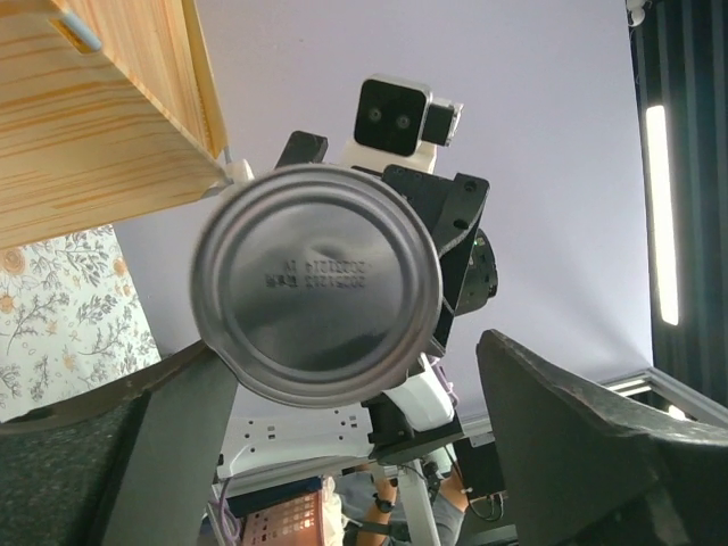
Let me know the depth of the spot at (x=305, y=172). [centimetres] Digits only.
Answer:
11.0
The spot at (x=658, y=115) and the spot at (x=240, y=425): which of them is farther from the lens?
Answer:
spot at (x=658, y=115)
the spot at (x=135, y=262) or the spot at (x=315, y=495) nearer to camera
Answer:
spot at (x=135, y=262)
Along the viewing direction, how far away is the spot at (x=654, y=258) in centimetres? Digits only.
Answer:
259.1
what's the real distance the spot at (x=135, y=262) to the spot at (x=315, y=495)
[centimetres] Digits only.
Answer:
59.8
